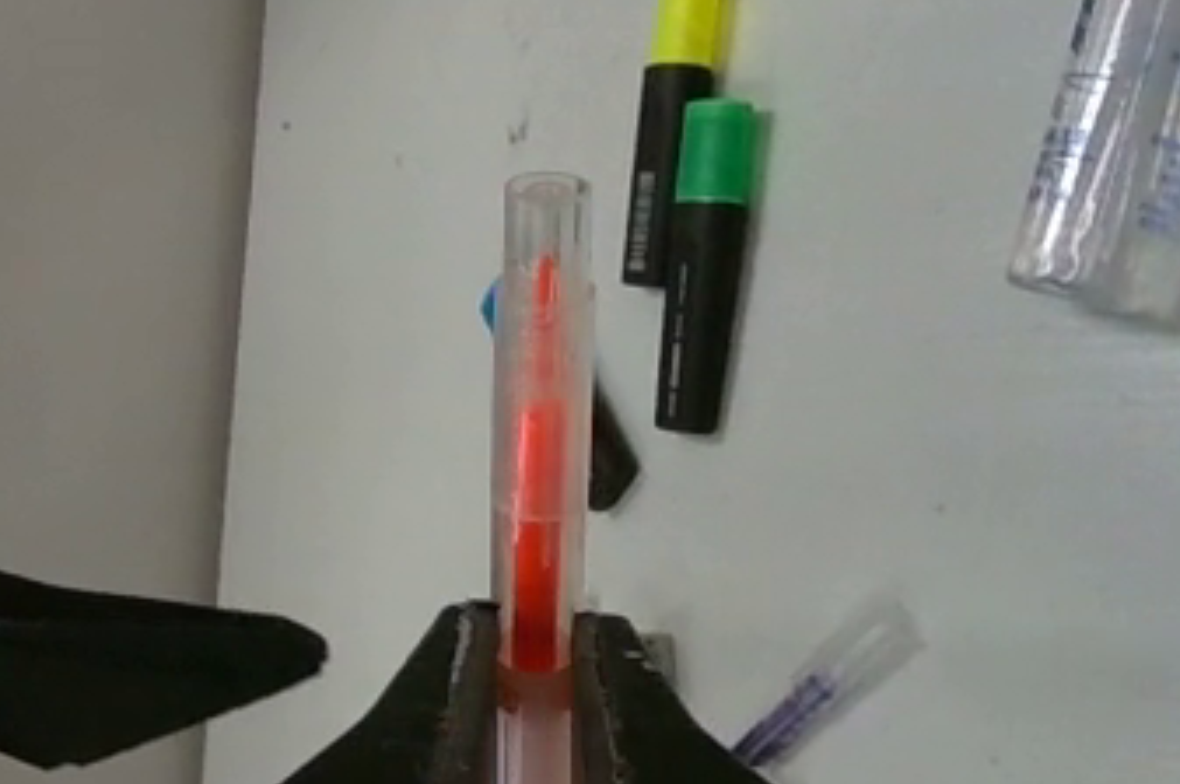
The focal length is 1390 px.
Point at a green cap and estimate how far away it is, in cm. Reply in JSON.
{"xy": [723, 124], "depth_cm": 42.8}
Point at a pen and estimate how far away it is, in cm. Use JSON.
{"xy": [540, 334], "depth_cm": 13.2}
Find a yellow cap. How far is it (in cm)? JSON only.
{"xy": [691, 8], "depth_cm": 44.9}
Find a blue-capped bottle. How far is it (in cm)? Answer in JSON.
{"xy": [1125, 176], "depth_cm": 29.9}
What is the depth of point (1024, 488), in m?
0.34
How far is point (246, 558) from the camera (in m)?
0.76
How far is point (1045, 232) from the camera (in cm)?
30.9
